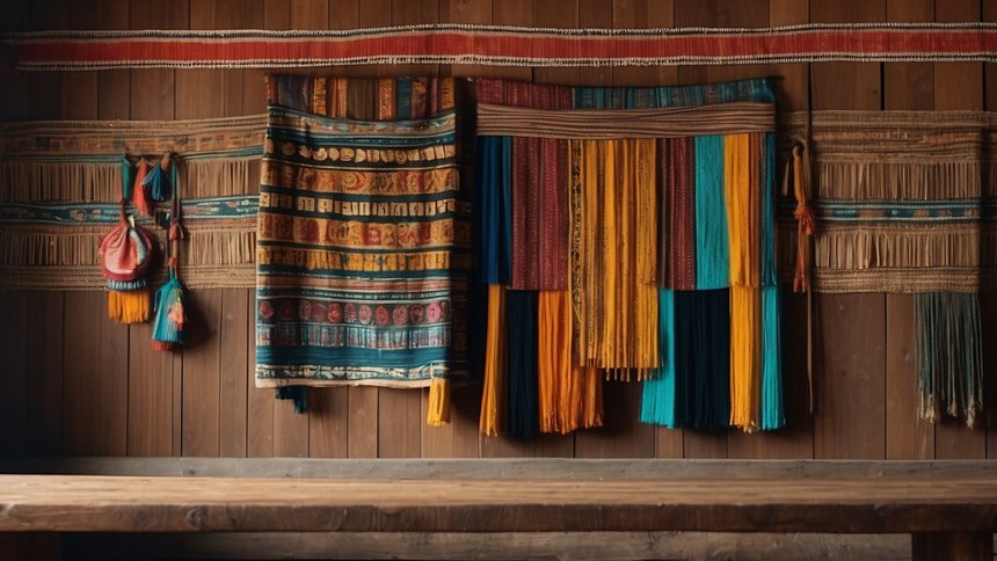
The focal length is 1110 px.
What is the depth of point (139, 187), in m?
4.26
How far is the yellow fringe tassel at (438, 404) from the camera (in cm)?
406.6
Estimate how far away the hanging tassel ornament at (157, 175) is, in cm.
427.0
